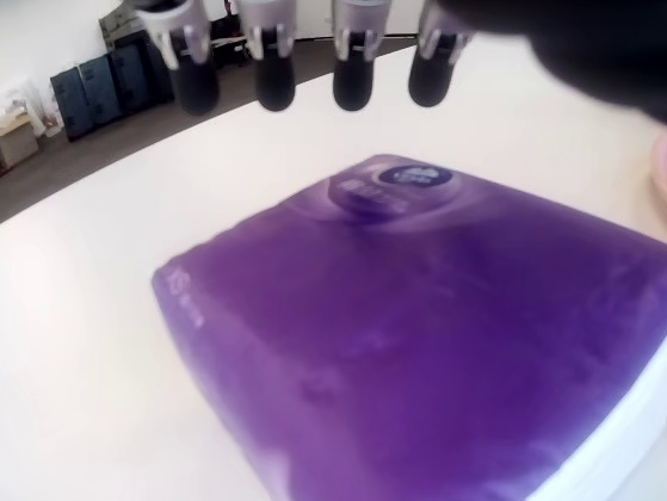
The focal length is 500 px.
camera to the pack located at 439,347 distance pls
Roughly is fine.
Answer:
Approx. 9 cm.
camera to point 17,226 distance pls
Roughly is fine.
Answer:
Approx. 46 cm.
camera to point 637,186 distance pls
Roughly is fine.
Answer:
Approx. 24 cm.
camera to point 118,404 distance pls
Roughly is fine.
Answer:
Approx. 19 cm.
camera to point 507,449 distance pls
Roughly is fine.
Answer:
Approx. 7 cm.
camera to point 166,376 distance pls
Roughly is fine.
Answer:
Approx. 20 cm.
